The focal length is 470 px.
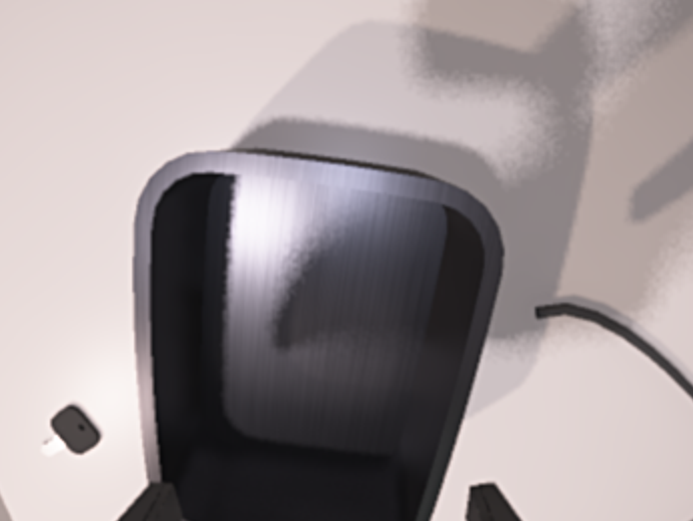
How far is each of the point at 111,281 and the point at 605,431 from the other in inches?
9.45

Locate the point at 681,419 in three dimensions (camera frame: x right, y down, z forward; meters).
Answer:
(0.179, 0.081, 0.195)

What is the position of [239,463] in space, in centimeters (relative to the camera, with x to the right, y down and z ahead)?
(-4.7, 8.6, 18.3)

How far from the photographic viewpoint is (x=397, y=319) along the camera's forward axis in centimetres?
18.0

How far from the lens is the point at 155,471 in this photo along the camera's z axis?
138mm

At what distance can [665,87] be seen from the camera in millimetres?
156

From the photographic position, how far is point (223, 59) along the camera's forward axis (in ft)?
0.52

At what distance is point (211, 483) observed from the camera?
167mm

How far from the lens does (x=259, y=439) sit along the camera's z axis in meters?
0.20

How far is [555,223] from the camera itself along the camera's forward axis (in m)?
0.17

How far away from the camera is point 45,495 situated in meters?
0.21

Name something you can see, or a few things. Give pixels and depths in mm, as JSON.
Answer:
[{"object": "bin", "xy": [307, 343], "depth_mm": 183}, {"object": "key", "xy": [73, 431], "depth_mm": 197}]
